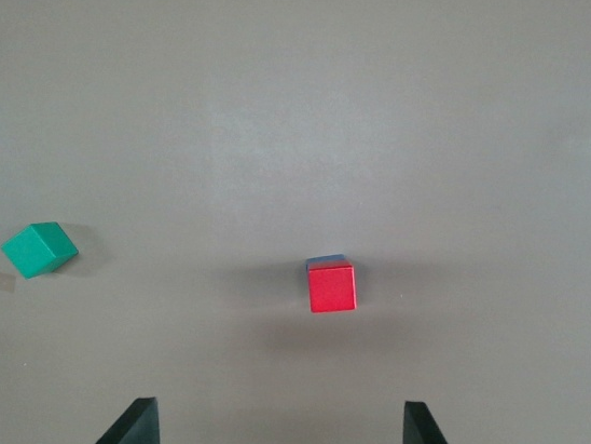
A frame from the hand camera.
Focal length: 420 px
Input: What's the camera depth reading for the red block? Reply in plain English.
Output: Depth: 45 cm.
Input: Hey, how wide's the red block? Reply in plain English.
Output: Roughly 5 cm.
